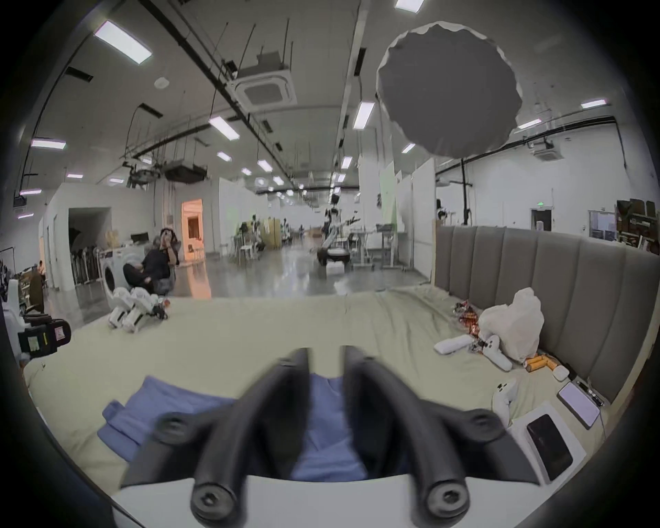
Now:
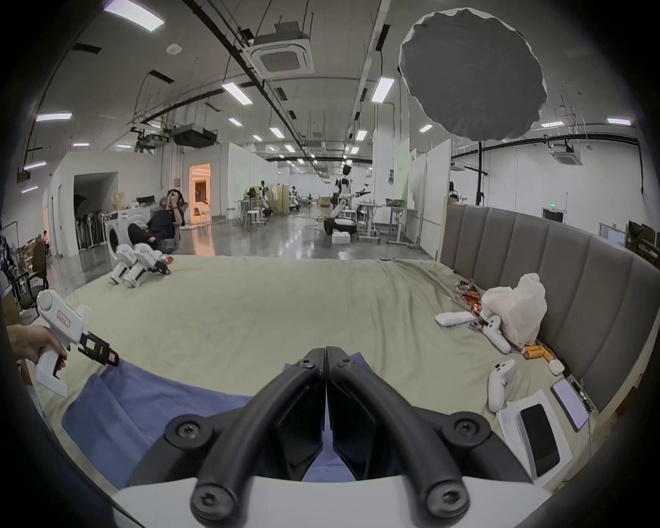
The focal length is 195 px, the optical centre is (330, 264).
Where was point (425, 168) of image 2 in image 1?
[411, 189]
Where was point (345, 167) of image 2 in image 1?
[334, 196]
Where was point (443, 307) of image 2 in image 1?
[442, 334]
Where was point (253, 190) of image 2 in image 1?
[245, 225]
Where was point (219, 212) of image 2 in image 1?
[212, 249]
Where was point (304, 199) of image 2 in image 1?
[296, 231]
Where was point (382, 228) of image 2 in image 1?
[375, 254]
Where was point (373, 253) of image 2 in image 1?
[368, 281]
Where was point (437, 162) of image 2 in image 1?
[422, 182]
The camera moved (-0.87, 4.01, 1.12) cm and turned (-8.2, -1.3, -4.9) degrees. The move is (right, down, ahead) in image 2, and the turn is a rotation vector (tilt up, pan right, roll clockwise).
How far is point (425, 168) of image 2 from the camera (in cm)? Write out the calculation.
Match in image 1: (411, 189)
Lens distortion: too large to triangulate
Estimated depth ≈ 292.1 cm
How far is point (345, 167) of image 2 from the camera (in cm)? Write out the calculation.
Match in image 1: (334, 196)
Lens distortion: too large to triangulate
Estimated depth ≈ 389.2 cm
